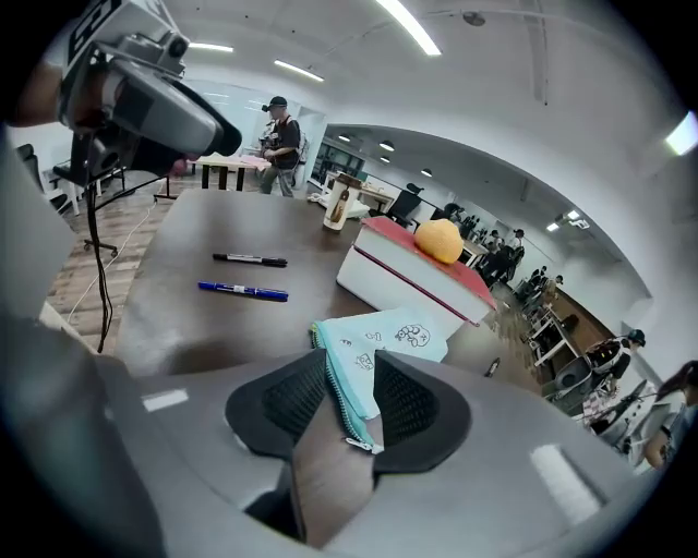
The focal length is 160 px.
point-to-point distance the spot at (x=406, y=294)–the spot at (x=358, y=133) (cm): 693.0
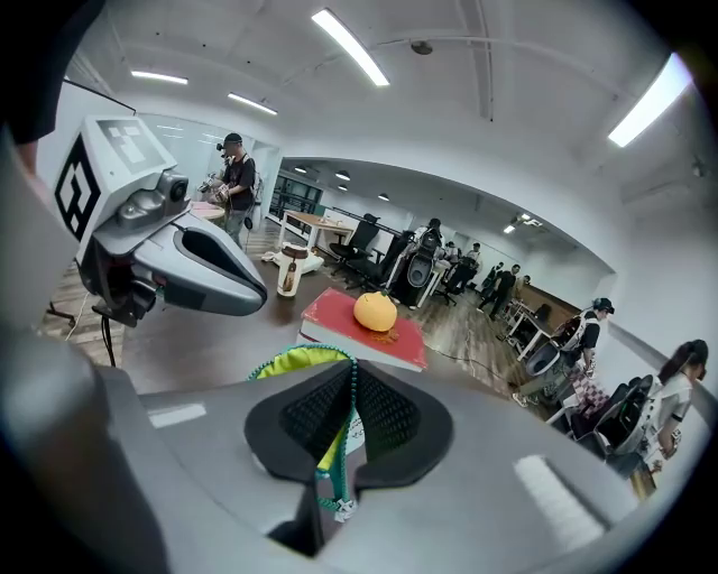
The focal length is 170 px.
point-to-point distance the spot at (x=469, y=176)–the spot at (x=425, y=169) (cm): 69.3
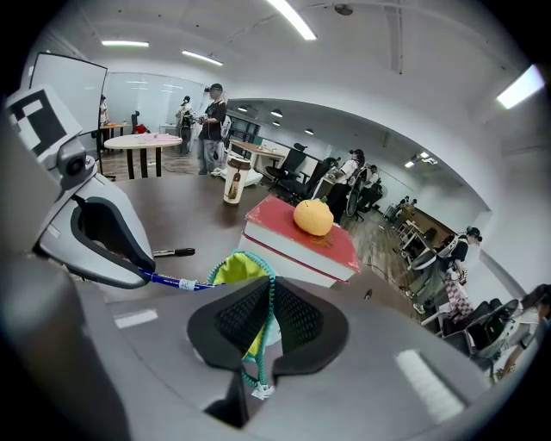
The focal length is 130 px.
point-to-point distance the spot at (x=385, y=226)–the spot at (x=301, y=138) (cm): 500.9
